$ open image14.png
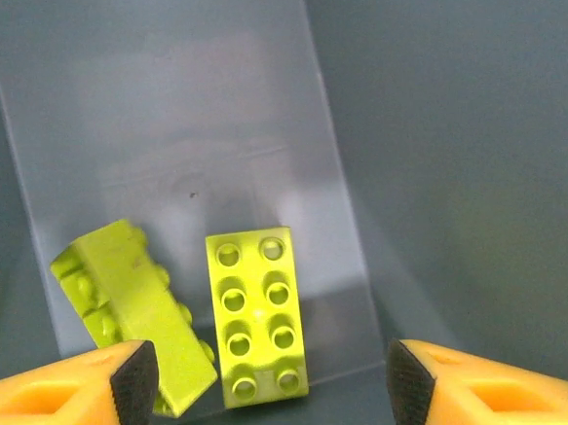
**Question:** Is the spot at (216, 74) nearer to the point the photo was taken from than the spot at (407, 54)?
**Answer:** no

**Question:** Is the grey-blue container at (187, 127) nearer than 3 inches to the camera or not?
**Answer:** no

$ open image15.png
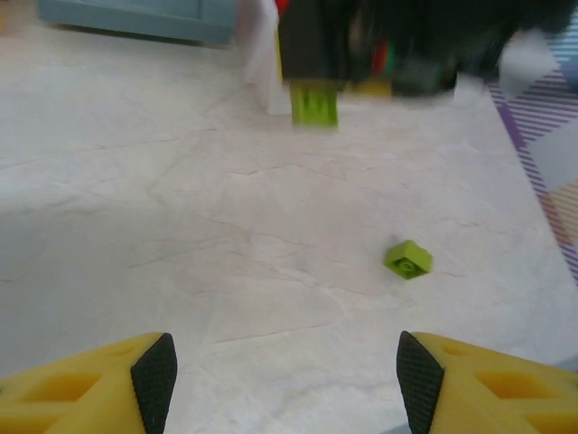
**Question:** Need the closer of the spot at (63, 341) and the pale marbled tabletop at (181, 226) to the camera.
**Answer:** the spot at (63, 341)

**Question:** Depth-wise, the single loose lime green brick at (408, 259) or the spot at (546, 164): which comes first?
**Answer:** the single loose lime green brick at (408, 259)

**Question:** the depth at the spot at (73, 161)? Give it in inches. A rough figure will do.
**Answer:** approx. 10 inches

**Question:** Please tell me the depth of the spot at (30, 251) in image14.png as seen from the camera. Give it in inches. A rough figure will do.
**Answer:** approx. 5 inches

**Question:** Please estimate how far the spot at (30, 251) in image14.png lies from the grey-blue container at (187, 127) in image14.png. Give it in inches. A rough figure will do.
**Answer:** approx. 3 inches

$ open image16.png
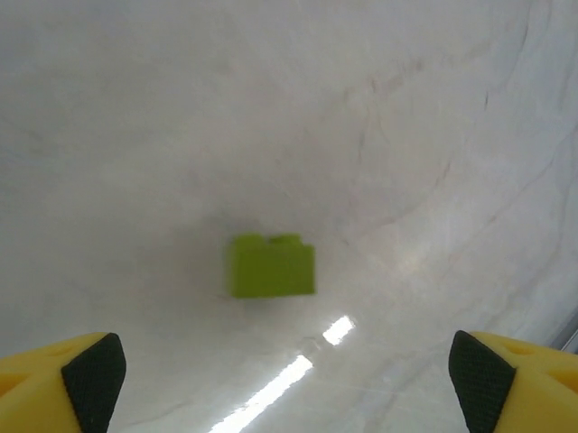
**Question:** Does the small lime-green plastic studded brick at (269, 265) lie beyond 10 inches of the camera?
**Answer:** no

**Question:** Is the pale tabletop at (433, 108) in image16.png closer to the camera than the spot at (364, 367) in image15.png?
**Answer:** yes

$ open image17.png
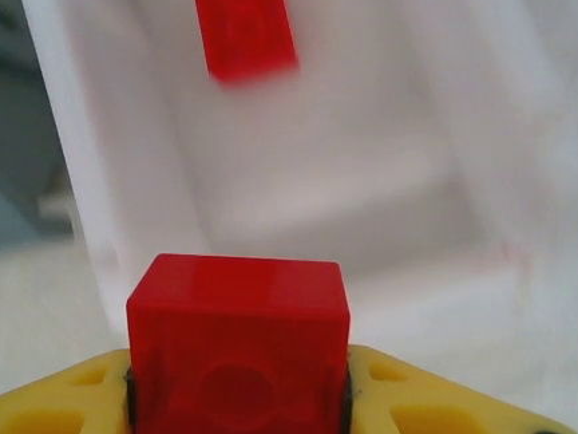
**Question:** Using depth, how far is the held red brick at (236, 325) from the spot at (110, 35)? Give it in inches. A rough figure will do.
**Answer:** approx. 5 inches

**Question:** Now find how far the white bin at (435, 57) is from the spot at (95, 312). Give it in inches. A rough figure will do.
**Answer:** approx. 7 inches

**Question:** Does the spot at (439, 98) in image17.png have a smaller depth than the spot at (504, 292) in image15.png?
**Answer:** yes

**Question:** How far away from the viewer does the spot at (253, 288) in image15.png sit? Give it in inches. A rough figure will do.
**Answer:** approx. 11 inches

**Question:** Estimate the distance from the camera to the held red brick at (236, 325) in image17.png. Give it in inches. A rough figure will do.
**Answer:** approx. 3 inches

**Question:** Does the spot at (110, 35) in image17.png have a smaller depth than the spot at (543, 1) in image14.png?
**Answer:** no

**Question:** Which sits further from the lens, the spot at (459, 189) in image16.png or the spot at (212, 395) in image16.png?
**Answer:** the spot at (459, 189) in image16.png

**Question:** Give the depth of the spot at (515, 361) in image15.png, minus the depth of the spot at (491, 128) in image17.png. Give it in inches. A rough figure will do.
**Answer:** -5 inches

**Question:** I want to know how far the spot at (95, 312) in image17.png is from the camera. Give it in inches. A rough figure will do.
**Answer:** approx. 9 inches

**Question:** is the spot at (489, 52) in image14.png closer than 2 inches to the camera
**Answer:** no

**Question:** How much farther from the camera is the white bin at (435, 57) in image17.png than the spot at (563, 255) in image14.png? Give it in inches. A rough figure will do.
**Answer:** 5 inches

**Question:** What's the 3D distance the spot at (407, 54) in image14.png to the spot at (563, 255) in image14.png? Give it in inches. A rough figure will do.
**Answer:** approx. 3 inches

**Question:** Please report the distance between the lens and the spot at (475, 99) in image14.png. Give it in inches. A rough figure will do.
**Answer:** approx. 4 inches

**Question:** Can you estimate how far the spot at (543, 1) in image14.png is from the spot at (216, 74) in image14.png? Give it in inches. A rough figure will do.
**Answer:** approx. 5 inches

